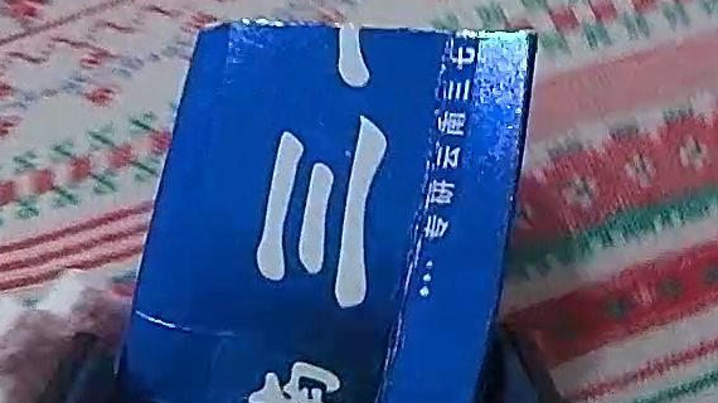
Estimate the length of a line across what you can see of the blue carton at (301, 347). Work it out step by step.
True size ≈ 5.2 cm
Opposite edges: (132, 315), (477, 382)
Apparent size = √((477 − 132)² + (382 − 315)²) = 351 px
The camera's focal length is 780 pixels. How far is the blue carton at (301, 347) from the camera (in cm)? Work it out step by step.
Distance from the camera = focal length × true size ÷ apparent size = 780 × 5.2 ÷ 351 = 11.6 cm
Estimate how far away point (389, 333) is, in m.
0.11
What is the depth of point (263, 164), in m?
0.12
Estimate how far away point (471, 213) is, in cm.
10.8
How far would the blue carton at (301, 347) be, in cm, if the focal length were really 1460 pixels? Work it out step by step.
Distance from the camera = focal length × true size ÷ apparent size = 1460 × 5.2 ÷ 351 = 21.6 cm
